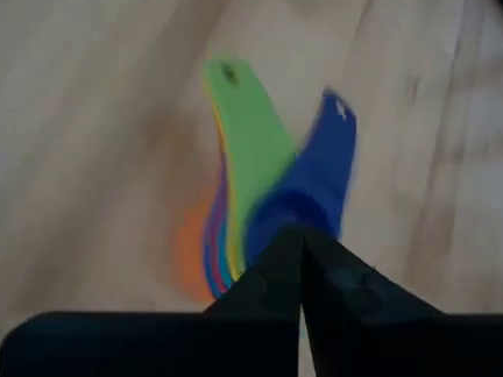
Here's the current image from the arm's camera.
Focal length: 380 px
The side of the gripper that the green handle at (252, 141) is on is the left.
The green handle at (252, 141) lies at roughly 181 mm from the camera.
